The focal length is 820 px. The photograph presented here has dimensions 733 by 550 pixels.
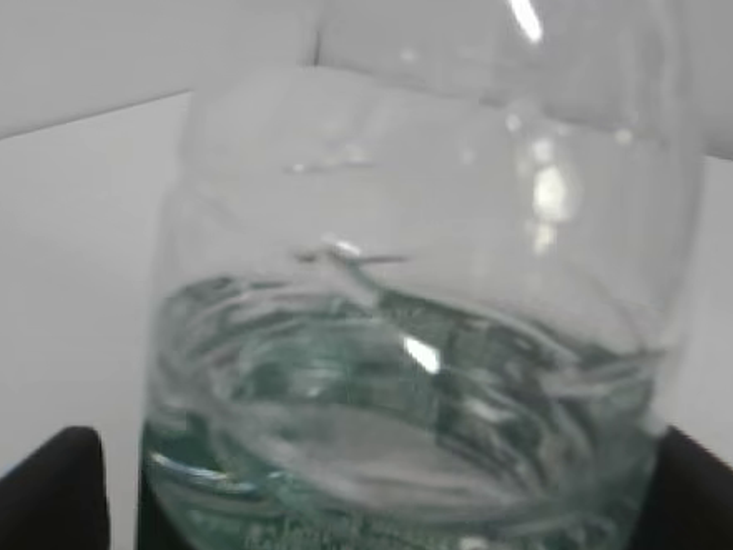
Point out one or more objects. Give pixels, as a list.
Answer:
- bottle [413, 373]

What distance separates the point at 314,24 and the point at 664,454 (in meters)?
0.639

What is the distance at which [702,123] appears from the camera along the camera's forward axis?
651mm

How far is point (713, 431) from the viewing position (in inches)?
10.72

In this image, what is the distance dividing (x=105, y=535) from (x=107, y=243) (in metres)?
0.223

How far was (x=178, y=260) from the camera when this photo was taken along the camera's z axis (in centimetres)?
32.3

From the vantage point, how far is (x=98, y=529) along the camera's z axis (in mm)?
116

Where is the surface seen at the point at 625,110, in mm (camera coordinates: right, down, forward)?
(203, -129, 644)

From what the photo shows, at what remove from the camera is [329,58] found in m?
0.732

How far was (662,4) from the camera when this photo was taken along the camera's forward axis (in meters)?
0.630

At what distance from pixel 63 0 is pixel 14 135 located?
0.247ft

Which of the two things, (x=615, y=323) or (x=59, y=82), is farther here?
(x=59, y=82)

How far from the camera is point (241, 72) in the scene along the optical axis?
608 mm

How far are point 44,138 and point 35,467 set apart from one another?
35.5 cm

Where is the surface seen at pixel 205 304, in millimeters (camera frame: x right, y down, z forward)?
(-58, 11, 291)

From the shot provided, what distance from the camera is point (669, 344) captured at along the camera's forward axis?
0.324m

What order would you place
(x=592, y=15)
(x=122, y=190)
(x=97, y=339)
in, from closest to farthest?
(x=97, y=339) → (x=122, y=190) → (x=592, y=15)

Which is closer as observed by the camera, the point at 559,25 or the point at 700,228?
the point at 700,228
